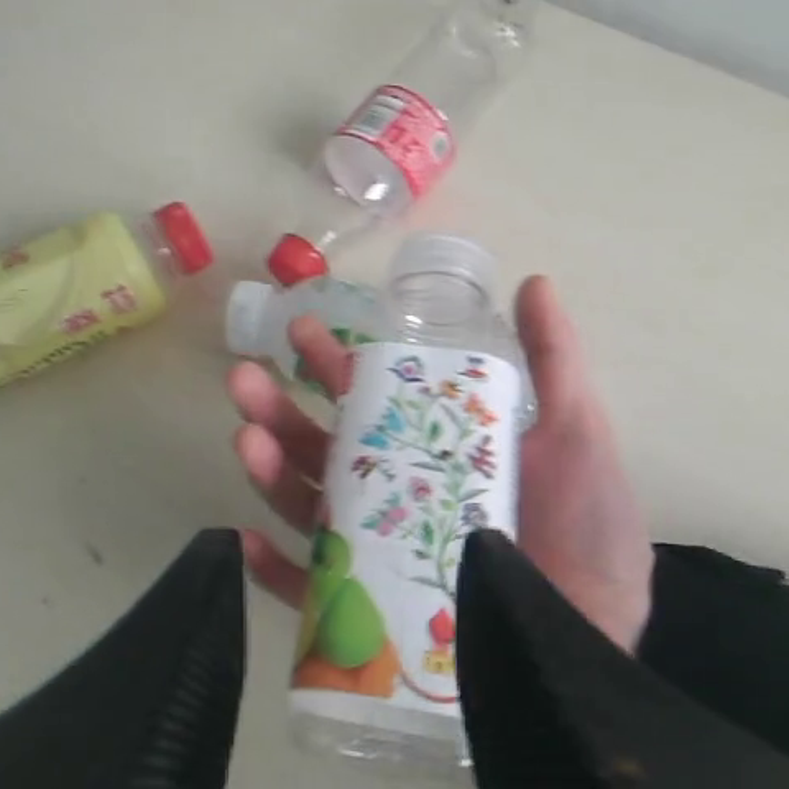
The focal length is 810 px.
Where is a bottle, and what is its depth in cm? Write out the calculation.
Pixel: (23, 311)
Edges: (0, 255), (51, 365)
Apparent size = sqrt((51 - 0)^2 + (365 - 255)^2) = 121 px
Real size: about 6.5 cm
Distance from the camera = focal length * real size / apparent size = 810 * 6.5 / 121 = 43.5 cm
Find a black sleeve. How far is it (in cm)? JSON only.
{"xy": [775, 656], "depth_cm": 25.3}
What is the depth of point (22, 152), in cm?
54.5
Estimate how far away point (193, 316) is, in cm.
48.3
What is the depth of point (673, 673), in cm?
25.5
